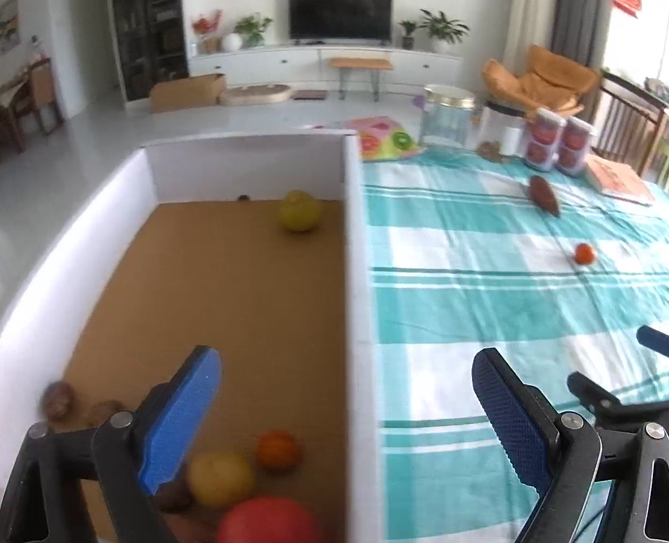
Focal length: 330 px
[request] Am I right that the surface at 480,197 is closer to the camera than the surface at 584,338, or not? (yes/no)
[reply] no
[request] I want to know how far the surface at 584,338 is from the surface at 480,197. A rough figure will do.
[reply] Estimated: 0.27 m.
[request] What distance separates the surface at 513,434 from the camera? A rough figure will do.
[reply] Depth: 0.08 m.
